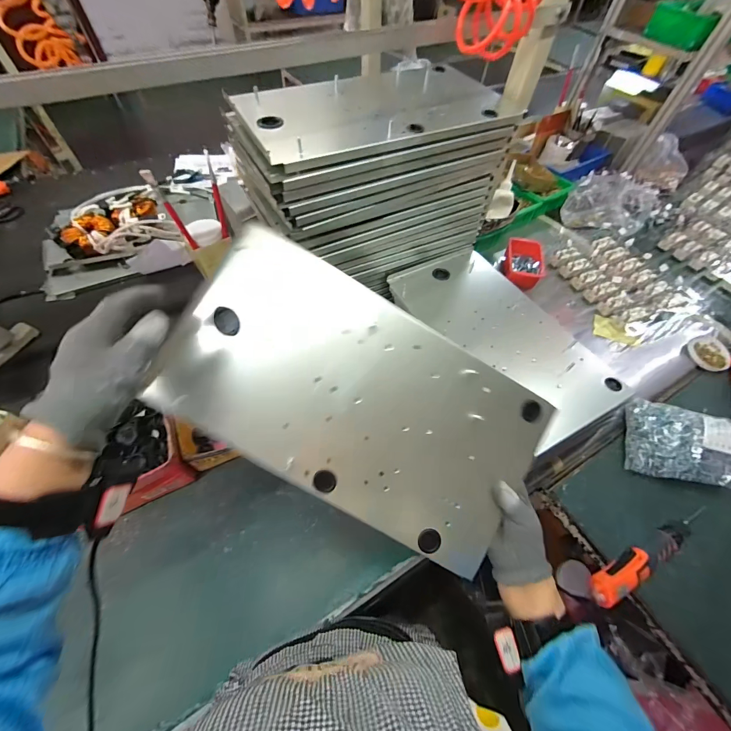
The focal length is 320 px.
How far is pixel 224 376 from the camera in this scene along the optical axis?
0.414 metres

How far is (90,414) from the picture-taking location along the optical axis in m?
0.265

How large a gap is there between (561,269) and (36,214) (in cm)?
170.4

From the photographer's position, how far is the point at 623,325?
85.7 centimetres

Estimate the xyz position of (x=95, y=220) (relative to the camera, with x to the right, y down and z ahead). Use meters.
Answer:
(-0.764, -0.411, 0.919)

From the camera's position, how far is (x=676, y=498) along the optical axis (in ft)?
2.135

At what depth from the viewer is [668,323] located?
0.878m

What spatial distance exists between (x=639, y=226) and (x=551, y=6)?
0.841m

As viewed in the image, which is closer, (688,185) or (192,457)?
(192,457)

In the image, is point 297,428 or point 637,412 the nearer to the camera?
point 297,428

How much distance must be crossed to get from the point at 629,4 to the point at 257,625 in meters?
1.942

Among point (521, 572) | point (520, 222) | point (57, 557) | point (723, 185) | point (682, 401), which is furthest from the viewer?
point (723, 185)

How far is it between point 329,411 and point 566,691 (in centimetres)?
38.1

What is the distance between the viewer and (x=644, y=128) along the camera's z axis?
3.694ft

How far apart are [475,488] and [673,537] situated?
1.438 ft

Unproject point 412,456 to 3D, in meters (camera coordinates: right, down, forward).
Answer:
(0.062, 0.118, 0.422)

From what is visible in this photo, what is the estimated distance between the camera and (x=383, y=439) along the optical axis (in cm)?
41.9

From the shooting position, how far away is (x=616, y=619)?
2.503ft

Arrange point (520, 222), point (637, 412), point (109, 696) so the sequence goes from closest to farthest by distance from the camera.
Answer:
point (109, 696), point (637, 412), point (520, 222)

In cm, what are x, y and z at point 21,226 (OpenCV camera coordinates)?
(-110.4, -44.6, 104.2)

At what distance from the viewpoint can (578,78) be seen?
4.021 feet

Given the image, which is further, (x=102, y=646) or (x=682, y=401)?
(x=682, y=401)

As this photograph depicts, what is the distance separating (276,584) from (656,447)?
0.758m
